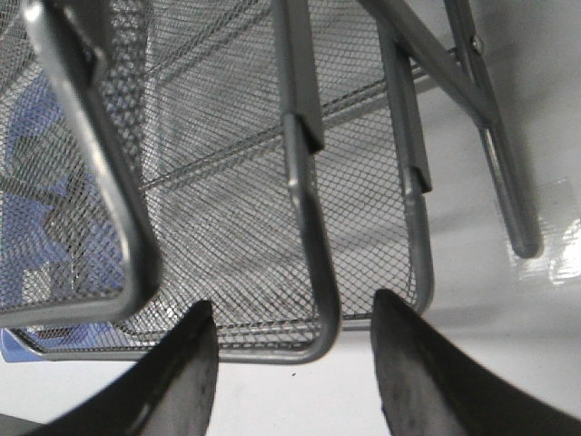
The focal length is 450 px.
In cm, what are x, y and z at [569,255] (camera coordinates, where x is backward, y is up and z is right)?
(-18.2, -1.9, 11.4)

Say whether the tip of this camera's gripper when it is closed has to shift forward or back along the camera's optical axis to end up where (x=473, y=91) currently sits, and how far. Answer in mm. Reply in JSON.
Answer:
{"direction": "forward", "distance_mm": 63}

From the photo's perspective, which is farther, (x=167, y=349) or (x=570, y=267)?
(x=570, y=267)

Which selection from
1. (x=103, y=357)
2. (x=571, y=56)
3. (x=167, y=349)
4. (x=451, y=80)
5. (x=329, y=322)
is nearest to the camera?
(x=167, y=349)

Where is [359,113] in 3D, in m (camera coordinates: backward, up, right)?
(-0.251, 0.053, 0.041)

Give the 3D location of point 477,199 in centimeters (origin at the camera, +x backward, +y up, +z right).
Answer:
(-20.9, 0.4, 8.8)

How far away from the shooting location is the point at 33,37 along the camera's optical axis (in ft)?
0.221

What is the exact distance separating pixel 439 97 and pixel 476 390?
0.183 meters

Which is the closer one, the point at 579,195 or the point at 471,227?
the point at 579,195

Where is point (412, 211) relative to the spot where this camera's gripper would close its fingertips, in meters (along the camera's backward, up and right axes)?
(-0.037, 0.031, 0.040)

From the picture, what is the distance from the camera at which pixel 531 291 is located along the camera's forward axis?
0.625 feet

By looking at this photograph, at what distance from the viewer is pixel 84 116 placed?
0.234 ft

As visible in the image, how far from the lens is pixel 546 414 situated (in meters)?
0.062

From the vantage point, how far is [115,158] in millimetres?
75

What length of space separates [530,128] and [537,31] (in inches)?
1.72

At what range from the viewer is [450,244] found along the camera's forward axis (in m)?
0.215

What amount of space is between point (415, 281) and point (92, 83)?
135 millimetres

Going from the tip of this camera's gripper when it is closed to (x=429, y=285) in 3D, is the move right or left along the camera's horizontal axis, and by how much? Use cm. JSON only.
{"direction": "right", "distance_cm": 4.9}

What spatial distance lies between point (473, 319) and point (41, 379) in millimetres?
495

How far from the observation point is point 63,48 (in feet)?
0.221

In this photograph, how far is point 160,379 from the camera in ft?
0.251

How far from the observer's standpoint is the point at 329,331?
124mm

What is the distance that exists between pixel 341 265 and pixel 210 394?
0.164m

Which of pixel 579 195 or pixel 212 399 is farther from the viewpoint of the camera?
pixel 579 195

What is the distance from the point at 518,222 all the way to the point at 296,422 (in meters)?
0.171

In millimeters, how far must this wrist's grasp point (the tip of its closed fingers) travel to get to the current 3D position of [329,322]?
10

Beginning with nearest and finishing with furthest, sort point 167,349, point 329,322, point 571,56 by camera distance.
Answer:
point 167,349 < point 329,322 < point 571,56
